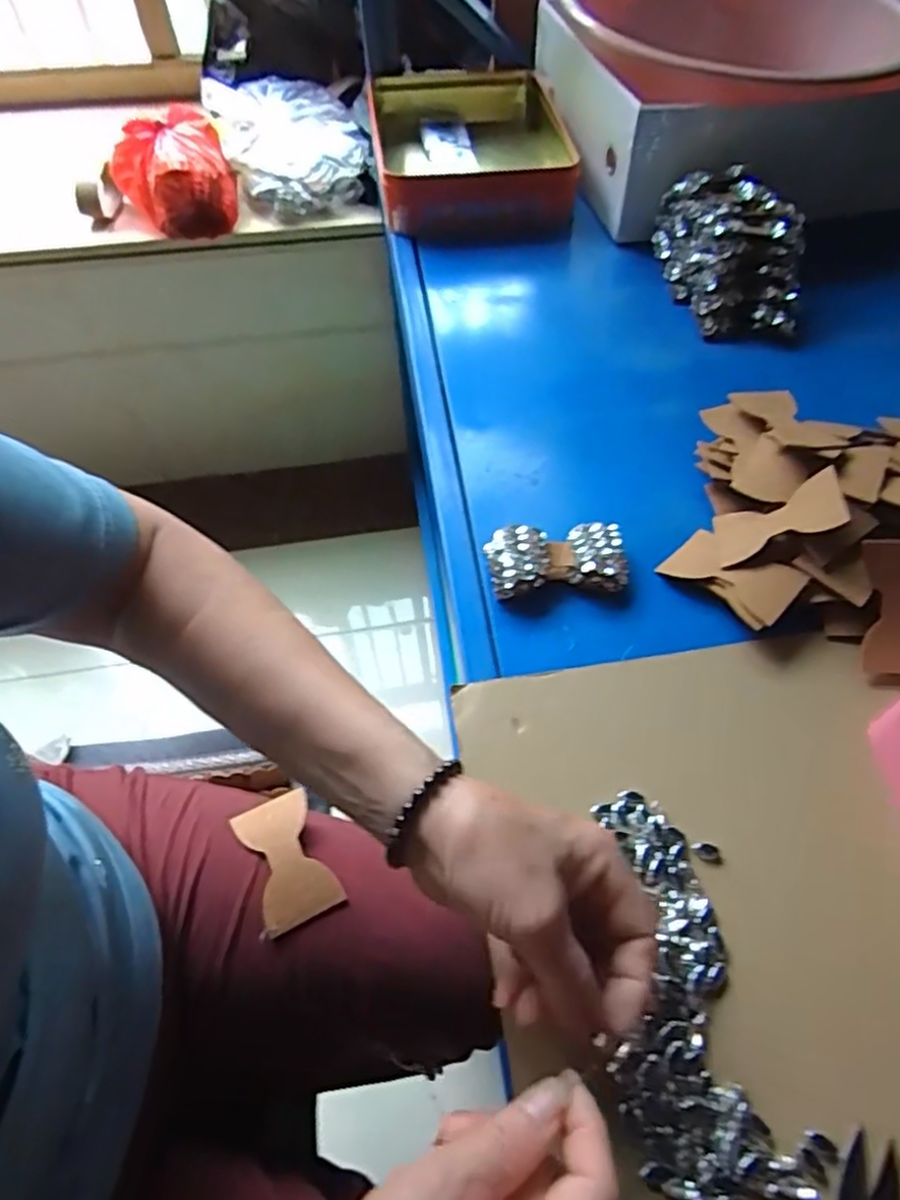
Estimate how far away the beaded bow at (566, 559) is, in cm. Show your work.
Endpoints: (487, 564), (626, 556)
Actual span ≈ 9.2 cm
Apparent span = √((626 − 487)² + (564 − 556)²) = 139 px
Focal length ≈ 690 px
Distance = focal length × actual span / apparent span = 690 × 9.2 / 139 = 45.7 cm
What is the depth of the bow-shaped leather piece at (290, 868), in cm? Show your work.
Endpoints: (259, 805), (307, 923)
Actual span ≈ 7.8 cm
Apparent span = √((307 − 259)² + (923 − 805)²) = 127 px
Distance = focal length × actual span / apparent span = 690 × 7.8 / 127 = 42.4 cm
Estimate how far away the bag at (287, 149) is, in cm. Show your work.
Endpoints: (222, 147), (371, 147)
Actual span ≈ 23.2 cm
Apparent span = 371 − 222 = 149 px
Distance = focal length × actual span / apparent span = 690 × 23.2 / 149 = 107.4 cm
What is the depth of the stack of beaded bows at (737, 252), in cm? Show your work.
Endpoints: (733, 165), (732, 338)
Actual span ≈ 15.8 cm
Apparent span = √((733 − 732)² + (338 − 165)²) = 173 px
Distance = focal length × actual span / apparent span = 690 × 15.8 / 173 = 63.0 cm
